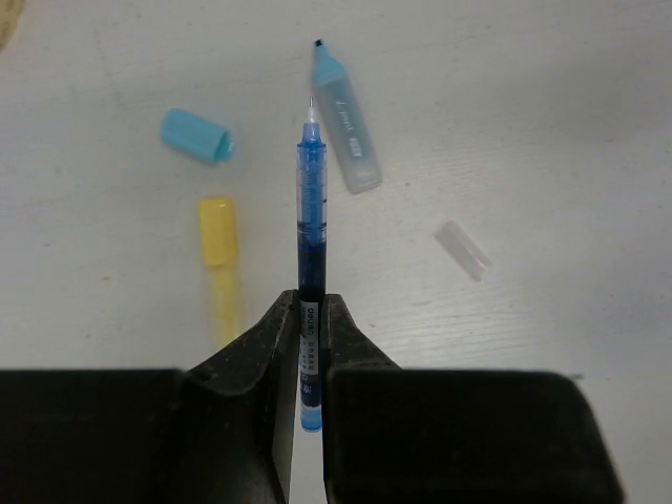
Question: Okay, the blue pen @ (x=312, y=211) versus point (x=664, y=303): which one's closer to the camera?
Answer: the blue pen @ (x=312, y=211)

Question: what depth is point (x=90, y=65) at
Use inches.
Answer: 11.0 in

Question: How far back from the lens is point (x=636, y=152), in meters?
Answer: 0.279 m

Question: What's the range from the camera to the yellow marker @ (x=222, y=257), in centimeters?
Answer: 26.9 cm

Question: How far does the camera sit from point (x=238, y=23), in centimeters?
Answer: 27.8 cm

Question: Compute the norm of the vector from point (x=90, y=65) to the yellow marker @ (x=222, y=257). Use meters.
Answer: 0.162 m

